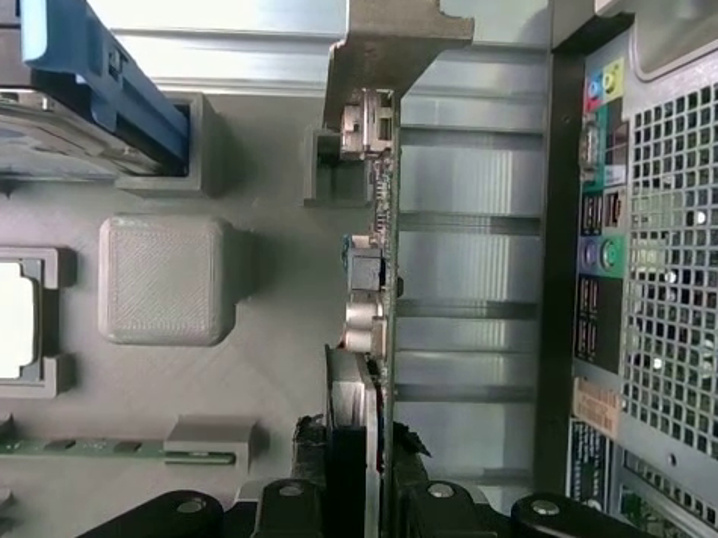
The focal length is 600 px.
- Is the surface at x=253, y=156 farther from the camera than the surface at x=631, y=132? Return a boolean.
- True
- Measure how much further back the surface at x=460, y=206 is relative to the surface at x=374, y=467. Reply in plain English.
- The offset in depth of the surface at x=460, y=206 relative to the surface at x=374, y=467 is 15.1 cm.
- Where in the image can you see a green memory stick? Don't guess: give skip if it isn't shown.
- x=41, y=449
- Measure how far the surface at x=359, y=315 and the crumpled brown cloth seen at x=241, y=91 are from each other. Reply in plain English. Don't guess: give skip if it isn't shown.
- skip
